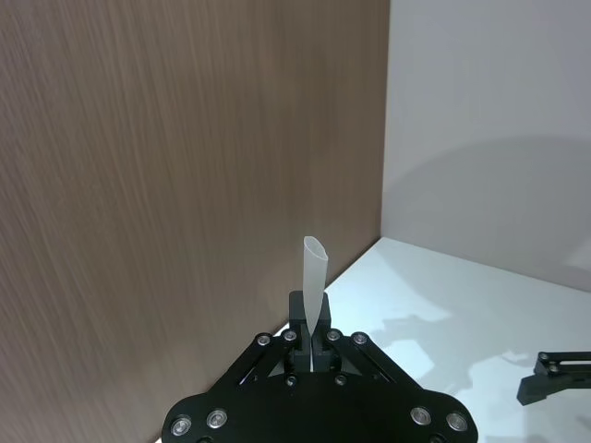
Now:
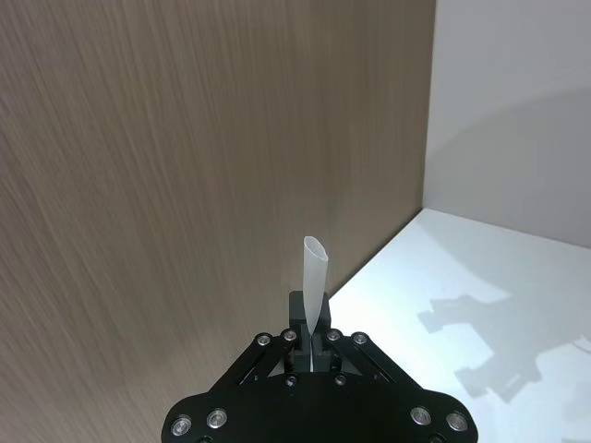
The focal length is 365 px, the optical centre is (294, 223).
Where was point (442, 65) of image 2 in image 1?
[395, 111]
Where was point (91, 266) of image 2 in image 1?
[80, 281]
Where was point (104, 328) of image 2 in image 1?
[87, 337]
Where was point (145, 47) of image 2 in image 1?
[137, 100]
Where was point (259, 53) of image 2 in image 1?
[232, 104]
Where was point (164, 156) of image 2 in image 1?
[148, 188]
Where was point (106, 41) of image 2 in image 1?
[106, 97]
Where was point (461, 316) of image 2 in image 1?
[408, 333]
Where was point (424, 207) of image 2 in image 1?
[382, 236]
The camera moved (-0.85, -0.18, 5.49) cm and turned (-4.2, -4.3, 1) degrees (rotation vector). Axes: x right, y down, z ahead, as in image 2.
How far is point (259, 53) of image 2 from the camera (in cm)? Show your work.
In image 1: (232, 104)
Lens distortion: small
With the camera's turn undone = (232, 104) rotated by (4.2, 4.3, -1) degrees = (256, 76)
Parallax in y = 76 - 53 = 23 px
Pixels from centre = 76 - 223 = -147 px
Depth = (focal length × move down - pixels from centre × move ahead) / parallax = (365 × (-0.18) - (-147) × 5.49) / 23 = (-65.7 - (-807.03)) / 23 = 741.33 / 23 = 32.2 cm
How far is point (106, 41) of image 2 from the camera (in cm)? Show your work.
In image 1: (106, 97)
Lens distortion: small
With the camera's turn undone = (106, 97) rotated by (4.2, 4.3, -1) degrees = (132, 74)
Parallax in y = 74 - 41 = 33 px
Pixels from centre = 74 - 223 = -149 px
Depth = (focal length × move down - pixels from centre × move ahead) / parallax = (365 × (-0.18) - (-149) × 5.49) / 33 = (-65.7 - (-818.01)) / 33 = 752.31 / 33 = 22.8 cm
